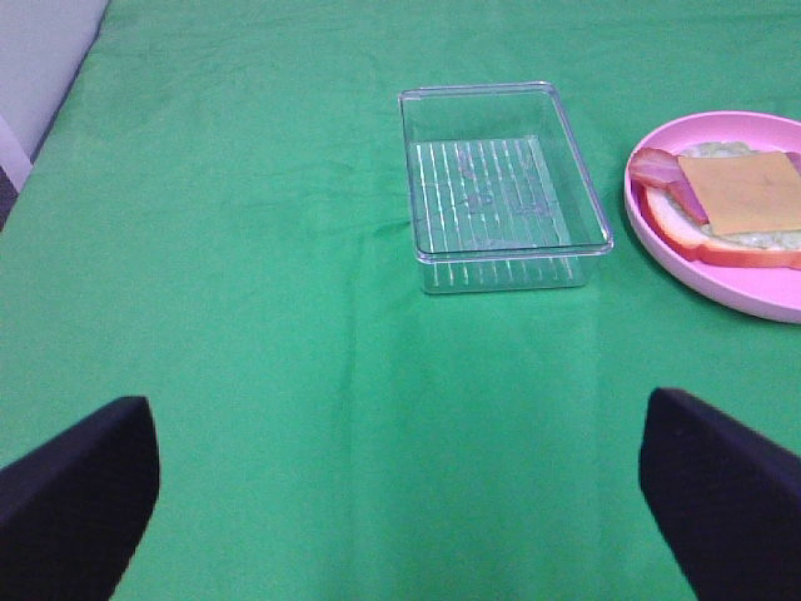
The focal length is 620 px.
Distance from the fingertips to the bread slice at pixel (702,247): three hundred ninety-eight millimetres.
To center on the plate at pixel (766,293), the arm must translate right.
